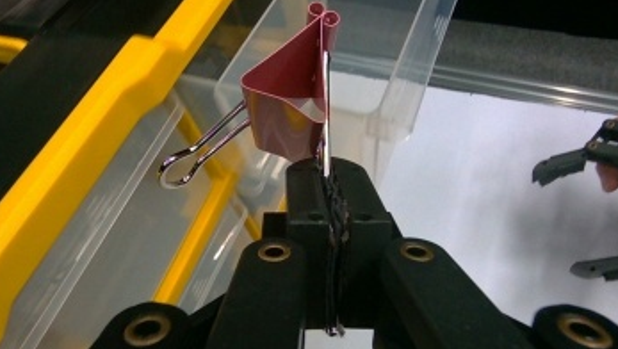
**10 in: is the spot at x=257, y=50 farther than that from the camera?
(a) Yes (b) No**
b

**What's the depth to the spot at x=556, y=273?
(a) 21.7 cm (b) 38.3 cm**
b

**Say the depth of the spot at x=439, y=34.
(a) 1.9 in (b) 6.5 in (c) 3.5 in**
b

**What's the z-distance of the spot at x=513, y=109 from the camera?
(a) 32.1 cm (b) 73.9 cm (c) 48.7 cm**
c

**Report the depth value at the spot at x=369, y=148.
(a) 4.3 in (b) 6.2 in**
b

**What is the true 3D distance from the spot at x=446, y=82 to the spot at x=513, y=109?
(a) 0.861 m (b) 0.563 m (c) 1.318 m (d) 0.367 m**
a

